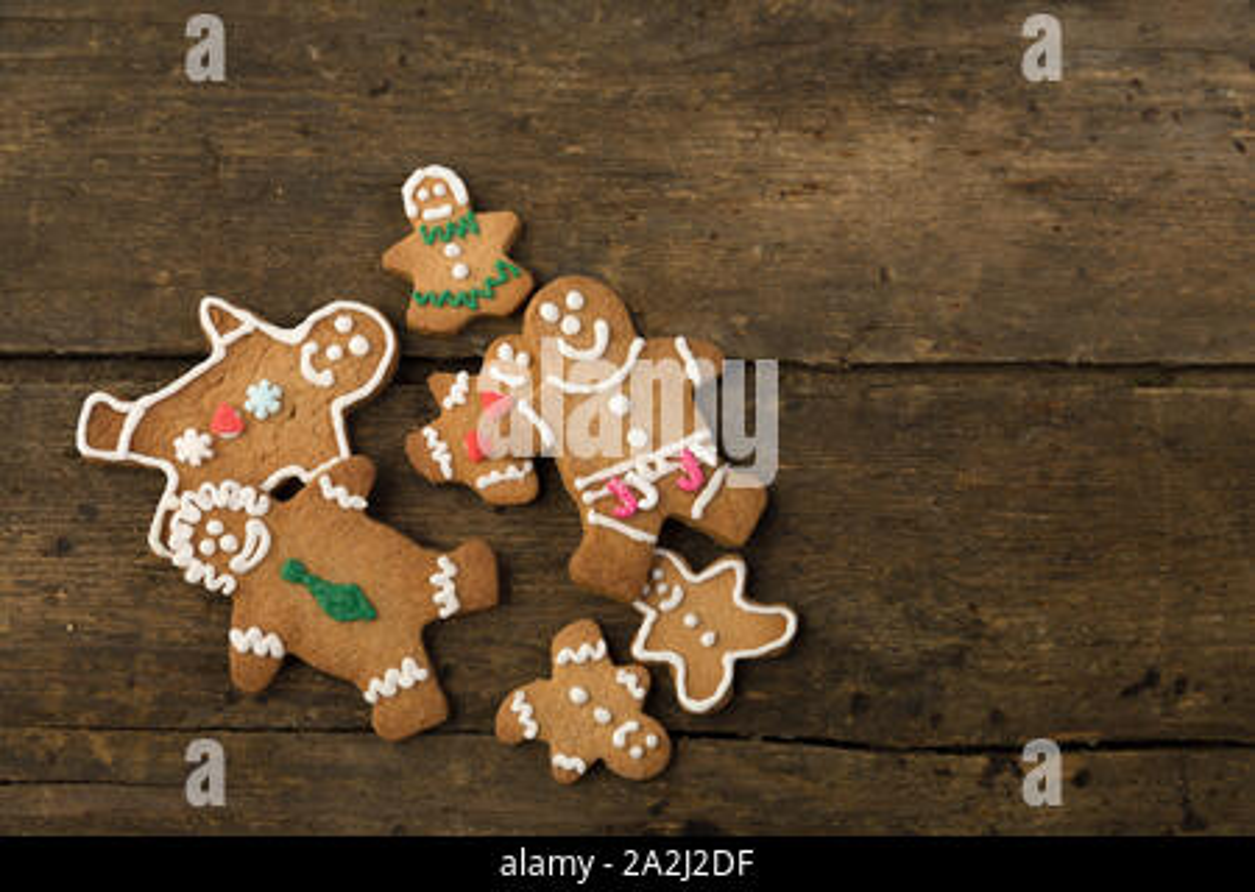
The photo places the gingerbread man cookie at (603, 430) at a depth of 0.57 m.
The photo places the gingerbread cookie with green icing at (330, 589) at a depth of 0.57 m.
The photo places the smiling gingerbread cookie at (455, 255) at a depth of 0.58 m.
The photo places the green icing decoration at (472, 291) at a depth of 0.58 m.
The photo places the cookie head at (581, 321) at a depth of 0.58 m.
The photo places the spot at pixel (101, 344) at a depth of 0.59 m.
